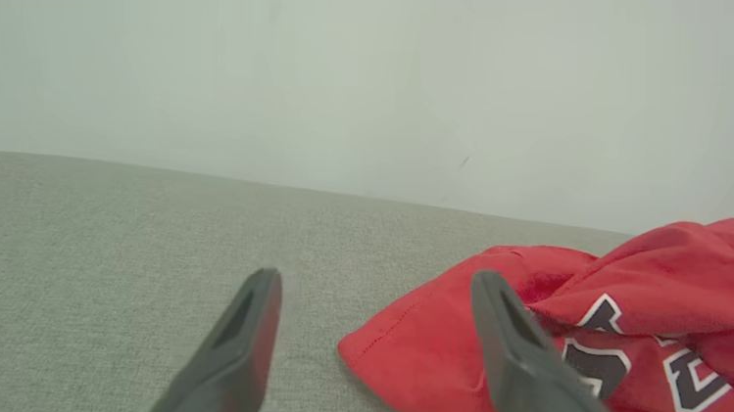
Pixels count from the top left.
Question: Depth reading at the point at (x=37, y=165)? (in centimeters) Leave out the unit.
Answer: 40.8

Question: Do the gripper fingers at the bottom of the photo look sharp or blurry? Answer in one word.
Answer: Blurry

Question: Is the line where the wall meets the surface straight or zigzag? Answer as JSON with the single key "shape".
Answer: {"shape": "straight"}

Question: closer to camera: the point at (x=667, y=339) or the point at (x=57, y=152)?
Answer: point at (x=667, y=339)

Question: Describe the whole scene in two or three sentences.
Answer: A crumpled red piece of fabric with black, white-outlined markings lies on a grey surface, toward the right side of the view. A plain pale wall rises behind the surface. Two dark gripper fingers reach in from the bottom of the photo.

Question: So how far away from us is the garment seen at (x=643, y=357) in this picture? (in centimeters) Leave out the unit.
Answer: 19.7

